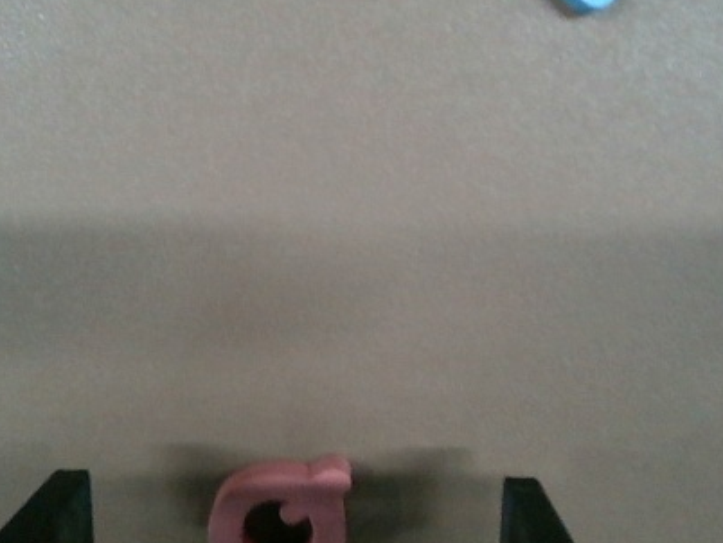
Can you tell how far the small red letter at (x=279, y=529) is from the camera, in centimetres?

The depth is 17.2 cm.

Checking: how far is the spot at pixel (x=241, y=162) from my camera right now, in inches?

6.2 in.

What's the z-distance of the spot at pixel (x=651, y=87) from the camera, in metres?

It's roughly 0.158 m from the lens.

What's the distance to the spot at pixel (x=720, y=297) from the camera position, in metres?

I'd estimate 0.167 m.

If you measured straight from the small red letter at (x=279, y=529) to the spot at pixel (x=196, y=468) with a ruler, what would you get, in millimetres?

About 25 mm apart.

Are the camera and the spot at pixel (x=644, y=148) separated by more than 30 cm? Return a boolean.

false

